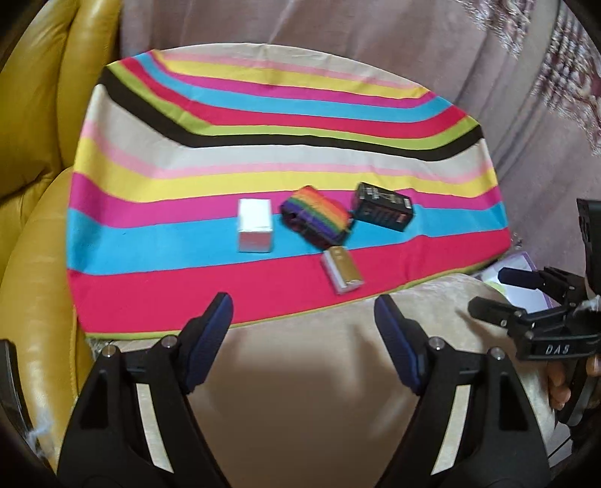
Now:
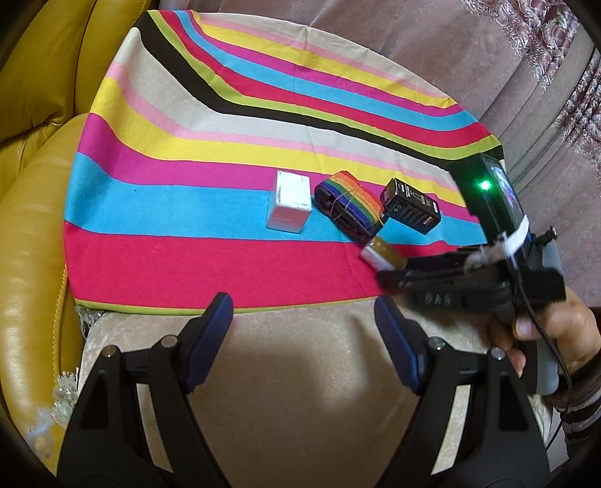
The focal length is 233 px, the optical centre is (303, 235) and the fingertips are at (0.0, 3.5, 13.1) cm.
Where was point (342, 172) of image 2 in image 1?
[305, 187]
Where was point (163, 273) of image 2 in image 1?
[153, 302]
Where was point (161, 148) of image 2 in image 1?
[142, 191]
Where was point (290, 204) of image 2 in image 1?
[252, 229]
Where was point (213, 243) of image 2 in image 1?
[193, 272]
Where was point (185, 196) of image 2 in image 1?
[166, 233]
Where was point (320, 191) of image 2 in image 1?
[283, 210]
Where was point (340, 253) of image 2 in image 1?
[309, 265]
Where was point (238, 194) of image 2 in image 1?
[212, 224]
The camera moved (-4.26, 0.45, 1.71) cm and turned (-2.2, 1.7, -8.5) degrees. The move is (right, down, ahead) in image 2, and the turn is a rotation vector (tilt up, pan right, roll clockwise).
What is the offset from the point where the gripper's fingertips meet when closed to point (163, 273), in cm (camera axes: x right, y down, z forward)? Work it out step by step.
Same point in image 1: (153, 302)
Lens distortion: too large to triangulate
Depth ≈ 16.5 cm
Right of the camera ≈ -11.6 cm
Down from the camera ≈ 3.2 cm
Offset = (right, down, depth) - fingertips = (-11.6, 3.2, 16.5) - (0.0, 3.5, 13.1) = (-11.6, -0.3, 3.4) cm
Between the fingers? no
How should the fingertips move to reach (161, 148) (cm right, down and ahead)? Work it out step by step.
Same point in image 1: (142, 191)
Lens distortion: too large to triangulate
Depth ≈ 22.8 cm
Right of the camera ≈ -17.2 cm
Down from the camera ≈ -10.5 cm
Offset = (right, down, depth) - fingertips = (-17.2, -10.5, 22.8) - (0.0, 3.5, 13.1) = (-17.2, -14.0, 9.7) cm
Between the fingers? no
